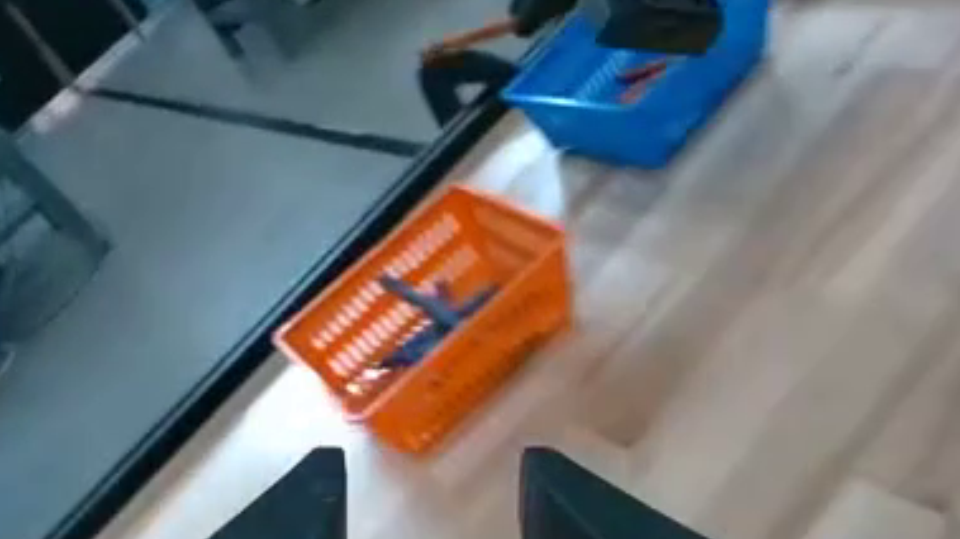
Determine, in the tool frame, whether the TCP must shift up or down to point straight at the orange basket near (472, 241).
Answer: down
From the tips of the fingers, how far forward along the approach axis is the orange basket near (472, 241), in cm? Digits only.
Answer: 41.7
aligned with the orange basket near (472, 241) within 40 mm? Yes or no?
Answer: no
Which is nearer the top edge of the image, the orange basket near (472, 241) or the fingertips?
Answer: the orange basket near (472, 241)
